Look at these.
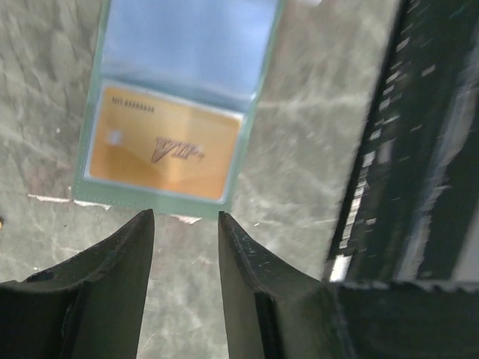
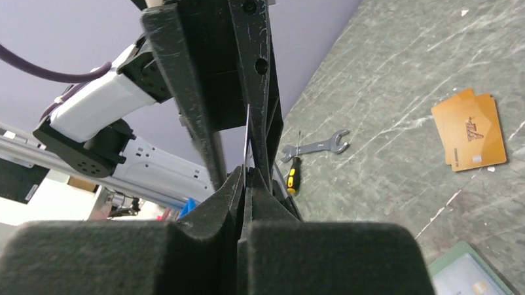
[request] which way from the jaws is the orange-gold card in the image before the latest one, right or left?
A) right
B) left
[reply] B) left
